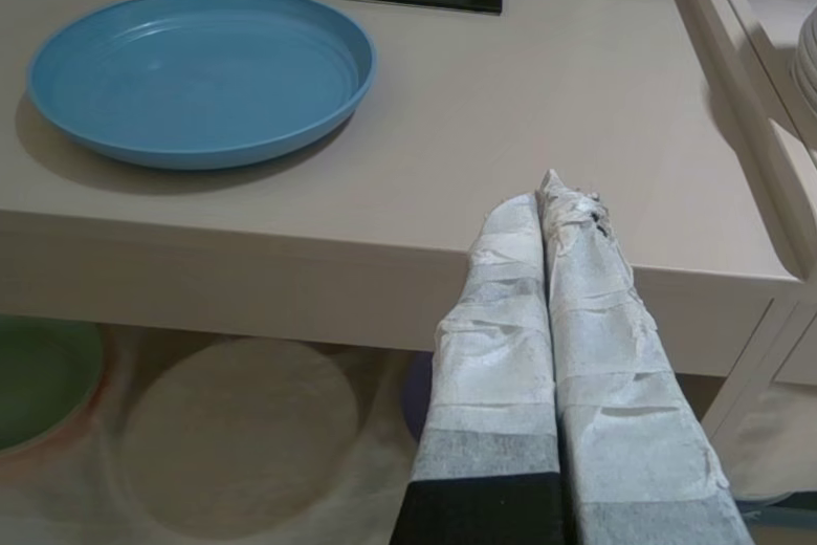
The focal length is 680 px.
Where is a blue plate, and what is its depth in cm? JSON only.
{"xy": [201, 78], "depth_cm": 43.0}
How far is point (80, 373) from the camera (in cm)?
75.4
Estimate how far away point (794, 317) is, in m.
0.38
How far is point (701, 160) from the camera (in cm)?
42.1
